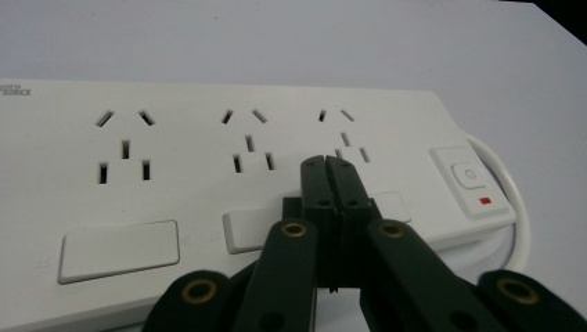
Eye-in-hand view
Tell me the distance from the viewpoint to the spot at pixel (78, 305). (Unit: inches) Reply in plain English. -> Estimated at 3.0 in.
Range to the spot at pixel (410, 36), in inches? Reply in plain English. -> About 10.5 in from the camera.
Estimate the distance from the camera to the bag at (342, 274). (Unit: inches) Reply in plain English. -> I can't find the bag in this picture.
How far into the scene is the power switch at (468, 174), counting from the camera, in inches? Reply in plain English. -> 5.6 in from the camera.
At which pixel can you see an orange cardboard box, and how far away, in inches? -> I can't find the orange cardboard box in this picture.
